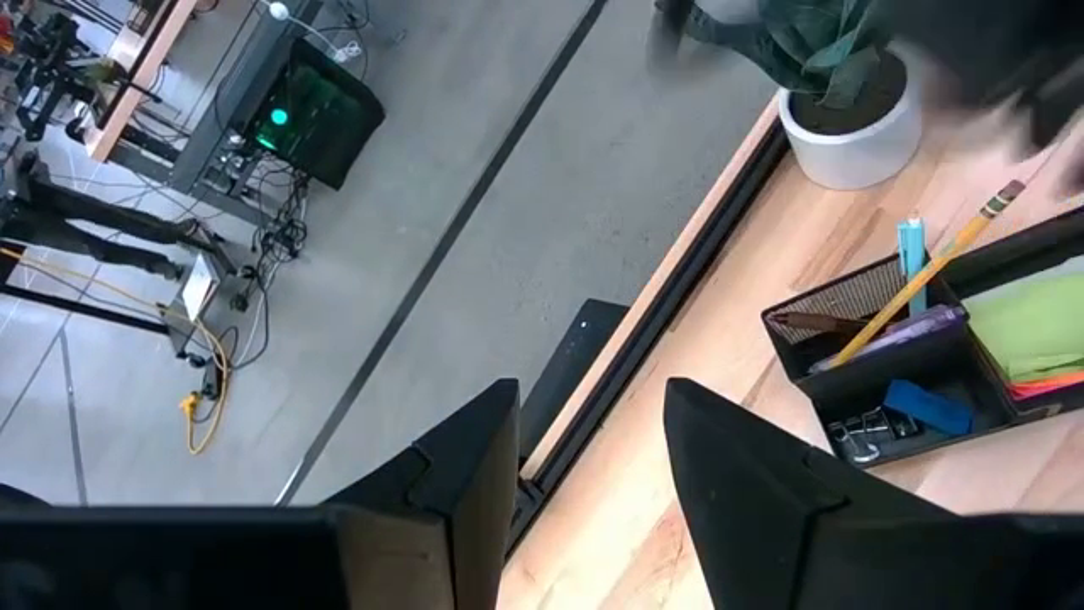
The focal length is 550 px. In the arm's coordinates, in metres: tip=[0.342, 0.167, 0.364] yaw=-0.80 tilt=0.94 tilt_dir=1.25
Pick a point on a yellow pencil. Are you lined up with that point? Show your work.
Yellow pencil: pixel (1000, 202)
Where the gripper would land if lowered vertically: (835, 528)
Offset right in the image ≈ 0.126 m
Offset up in the image ≈ 0.144 m
Image right, in the arm's axes = (cos(yaw), sin(yaw)) = (cos(-0.80), sin(-0.80)) = (0.697, -0.717)
Image up, in the arm's axes = (-sin(yaw), cos(yaw)) = (0.717, 0.697)
Move = offset right × image right + offset up × image up = 0.126 × (0.697, -0.717) + 0.144 × (0.717, 0.697) = (0.191, 0.010) m
Target = tip + move = (0.342, 0.167) + (0.191, 0.010) = (0.533, 0.177) m
Distance to move = √(0.191² + 0.010²) = 0.191 m
Lined up (within 0.02 m)? 0.191 ≥ 0.02, so no
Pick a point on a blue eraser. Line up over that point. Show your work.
Blue eraser: pixel (939, 412)
Where the gripper would land if lowered vertically: (835, 528)
Offset right in the image ≈ 0.081 m
Offset up in the image ≈ 0.068 m
Image right, in the arm's axes = (cos(yaw), sin(yaw)) = (cos(-0.80), sin(-0.80)) = (0.697, -0.717)
Image up, in the arm's axes = (-sin(yaw), cos(yaw)) = (0.717, 0.697)
Move = offset right × image right + offset up × image up = 0.081 × (0.697, -0.717) + 0.068 × (0.717, 0.697) = (0.105, -0.011) m
Target = tip + move = (0.342, 0.167) + (0.105, -0.011) = (0.447, 0.156) m
Distance to move = √(0.105² + (-0.011)²) = 0.106 m
Lined up already (within 0.02 m)? 0.106 ≥ 0.02, so no
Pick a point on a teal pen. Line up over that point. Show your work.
Teal pen: pixel (908, 229)
Where the gripper would land if lowered vertically: (835, 528)
Offset right in the image ≈ 0.086 m
Offset up in the image ≈ 0.149 m
Image right, in the arm's axes = (cos(yaw), sin(yaw)) = (cos(-0.80), sin(-0.80)) = (0.697, -0.717)
Image up, in the arm's axes = (-sin(yaw), cos(yaw)) = (0.717, 0.697)
Move = offset right × image right + offset up × image up = 0.086 × (0.697, -0.717) + 0.149 × (0.717, 0.697) = (0.167, 0.042) m
Target = tip + move = (0.342, 0.167) + (0.167, 0.042) = (0.509, 0.209) m
Distance to move = √(0.167² + 0.042²) = 0.172 m
Lined up already (within 0.02 m)? 0.172 ≥ 0.02, so no
